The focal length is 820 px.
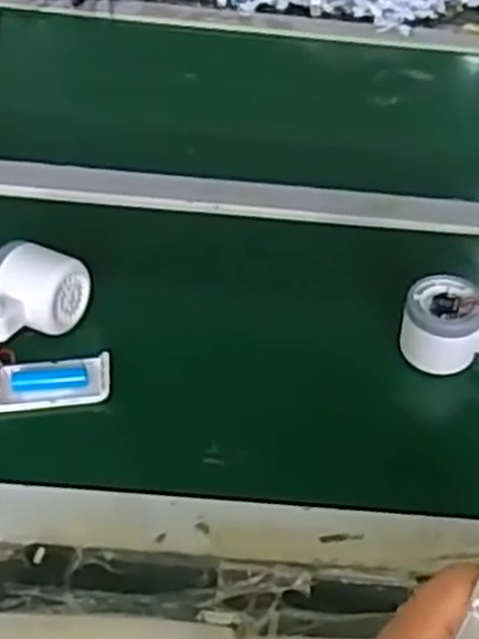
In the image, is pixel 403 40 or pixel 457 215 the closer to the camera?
pixel 457 215

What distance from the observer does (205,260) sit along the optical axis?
66.7 centimetres

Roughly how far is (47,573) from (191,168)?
0.437 m

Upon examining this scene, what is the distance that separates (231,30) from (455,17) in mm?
278

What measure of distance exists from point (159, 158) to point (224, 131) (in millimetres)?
82

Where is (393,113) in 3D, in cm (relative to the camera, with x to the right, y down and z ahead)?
(16.6, -21.9, 88.0)

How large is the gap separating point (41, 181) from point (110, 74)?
0.640 feet

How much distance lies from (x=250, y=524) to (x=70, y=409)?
160 millimetres

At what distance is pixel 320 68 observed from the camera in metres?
0.933

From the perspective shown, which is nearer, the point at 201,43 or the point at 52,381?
the point at 52,381

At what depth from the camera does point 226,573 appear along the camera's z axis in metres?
0.481

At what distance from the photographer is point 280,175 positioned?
82.1 cm

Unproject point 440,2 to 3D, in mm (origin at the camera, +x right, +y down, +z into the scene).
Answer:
(249, -387, 1010)

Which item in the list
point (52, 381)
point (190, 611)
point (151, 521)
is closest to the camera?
point (190, 611)

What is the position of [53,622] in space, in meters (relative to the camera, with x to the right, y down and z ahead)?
(-0.102, 0.168, 0.457)

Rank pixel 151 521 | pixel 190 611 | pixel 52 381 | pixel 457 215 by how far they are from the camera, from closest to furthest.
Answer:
1. pixel 190 611
2. pixel 151 521
3. pixel 52 381
4. pixel 457 215

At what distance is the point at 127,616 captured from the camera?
0.460 m

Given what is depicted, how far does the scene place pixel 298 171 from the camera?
0.828 m

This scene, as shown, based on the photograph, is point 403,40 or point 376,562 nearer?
point 376,562

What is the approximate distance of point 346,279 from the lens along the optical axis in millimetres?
666

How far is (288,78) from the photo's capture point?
3.007ft

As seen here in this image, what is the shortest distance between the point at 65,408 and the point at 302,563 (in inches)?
8.03

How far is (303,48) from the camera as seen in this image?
3.160 ft
